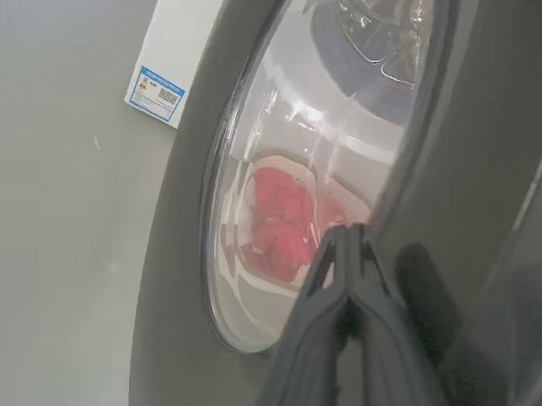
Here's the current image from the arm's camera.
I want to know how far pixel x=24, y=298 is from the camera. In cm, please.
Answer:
about 62 cm
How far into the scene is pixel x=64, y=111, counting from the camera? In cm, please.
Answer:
about 74 cm
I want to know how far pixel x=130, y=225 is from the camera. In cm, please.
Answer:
about 72 cm
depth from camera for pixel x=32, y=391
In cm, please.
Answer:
about 58 cm
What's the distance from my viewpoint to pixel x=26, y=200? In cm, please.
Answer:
about 67 cm
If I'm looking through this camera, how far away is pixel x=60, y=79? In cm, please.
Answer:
about 76 cm
